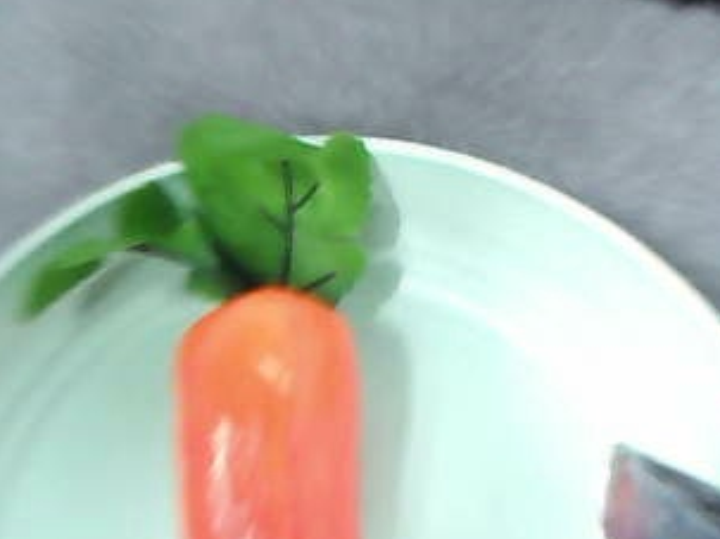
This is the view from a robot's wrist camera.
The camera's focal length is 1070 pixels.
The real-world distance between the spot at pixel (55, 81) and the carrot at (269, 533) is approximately 15 centimetres.
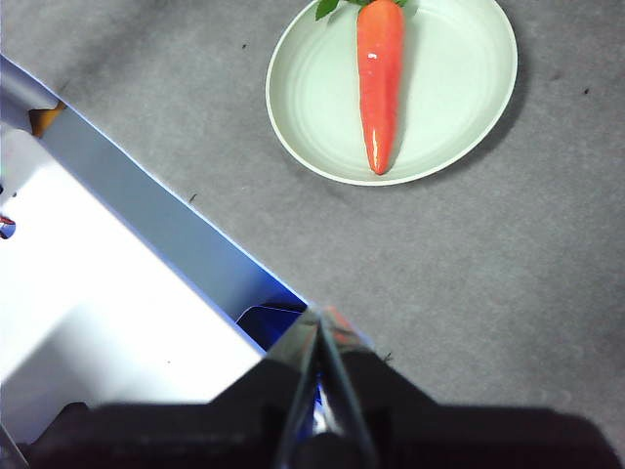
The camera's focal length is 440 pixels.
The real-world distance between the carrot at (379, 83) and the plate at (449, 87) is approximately 6 centimetres.
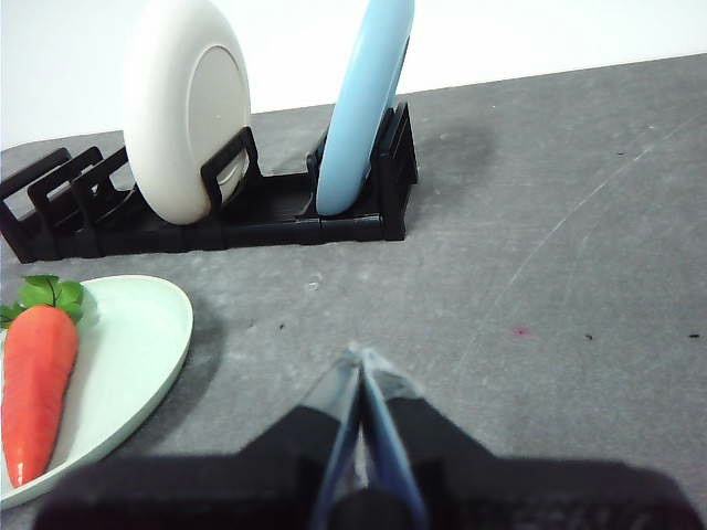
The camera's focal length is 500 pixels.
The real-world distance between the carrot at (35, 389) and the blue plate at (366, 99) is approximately 27 centimetres.
